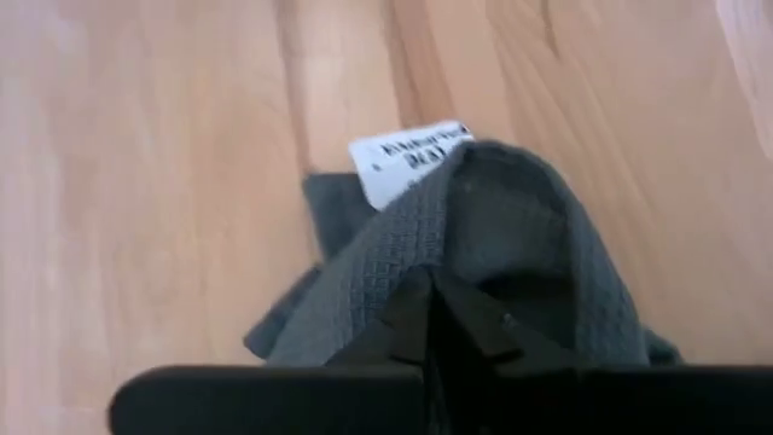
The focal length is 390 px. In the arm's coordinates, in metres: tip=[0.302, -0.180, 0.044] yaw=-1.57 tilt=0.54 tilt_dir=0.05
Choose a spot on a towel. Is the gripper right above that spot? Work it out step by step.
Towel: at (484, 253)
Going straight down, the gripper lands at: (417, 293)
Error right in the image ≈ 0.018 m
Error up in the image ≈ 0.011 m
Image right, in the arm's axes = (cos(yaw), sin(yaw)) = (cos(-1.57), sin(-1.57)) = (0.001, -1.000)
Image up, in the arm's axes = (-sin(yaw), cos(yaw)) = (1.000, 0.001)
Move = error right × image right + error up × image up = 0.018 × (0.001, -1.000) + 0.011 × (1.000, 0.001) = (0.011, -0.018) m
Goal = tip + move = (0.302, -0.180) + (0.011, -0.018) = (0.313, -0.198) m
Distance to move = √(0.011² + (-0.018)²) = 0.021 m
Lined up (within 0.02 m)? 0.021 ≥ 0.02, so no
